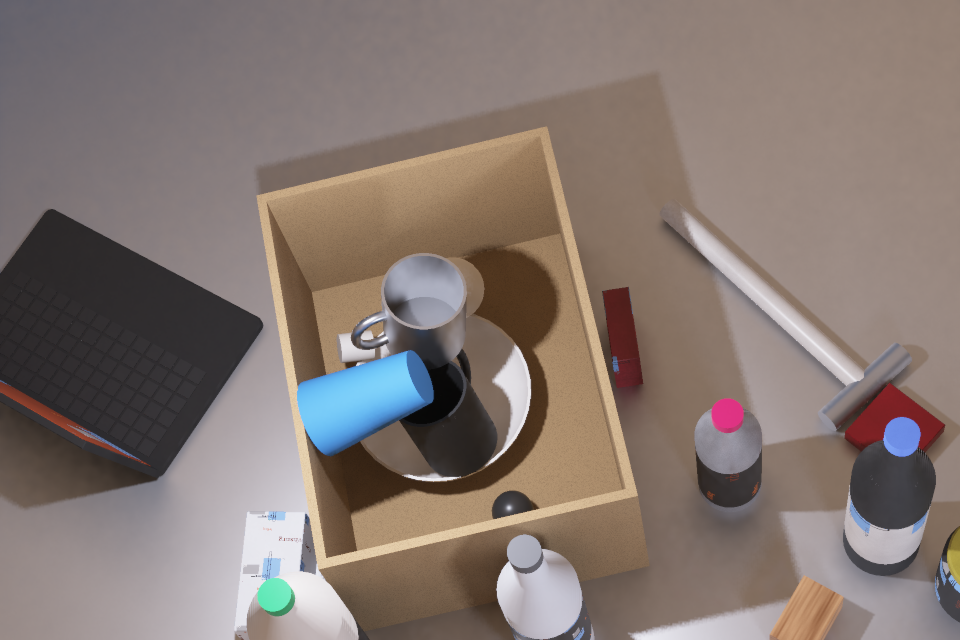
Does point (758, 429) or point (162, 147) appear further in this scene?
point (162, 147)

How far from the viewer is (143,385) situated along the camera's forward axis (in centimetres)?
206.9

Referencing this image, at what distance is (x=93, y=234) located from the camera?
2156mm

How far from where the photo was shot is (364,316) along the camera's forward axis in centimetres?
207.9

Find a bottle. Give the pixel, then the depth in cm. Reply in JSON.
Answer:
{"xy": [889, 501], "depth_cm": 170.9}

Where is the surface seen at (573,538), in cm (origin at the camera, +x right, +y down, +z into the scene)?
(8.9, 20.7, 180.0)

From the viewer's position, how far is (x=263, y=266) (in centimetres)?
212.4

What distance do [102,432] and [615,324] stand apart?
0.568 meters

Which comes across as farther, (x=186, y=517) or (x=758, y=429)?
(x=186, y=517)

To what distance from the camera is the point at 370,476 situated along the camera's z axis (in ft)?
6.567

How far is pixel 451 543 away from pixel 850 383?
1.575 feet

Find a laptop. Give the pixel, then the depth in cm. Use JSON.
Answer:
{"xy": [112, 345], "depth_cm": 209.5}

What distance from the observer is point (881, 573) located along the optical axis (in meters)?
1.883

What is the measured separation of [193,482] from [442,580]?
1.116ft

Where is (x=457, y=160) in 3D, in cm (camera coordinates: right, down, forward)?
(-2.3, -16.0, 190.5)

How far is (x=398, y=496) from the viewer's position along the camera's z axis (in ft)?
6.523

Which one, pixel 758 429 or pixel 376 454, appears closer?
pixel 758 429

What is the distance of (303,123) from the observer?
219.4 cm

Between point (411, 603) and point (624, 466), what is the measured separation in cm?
28.7
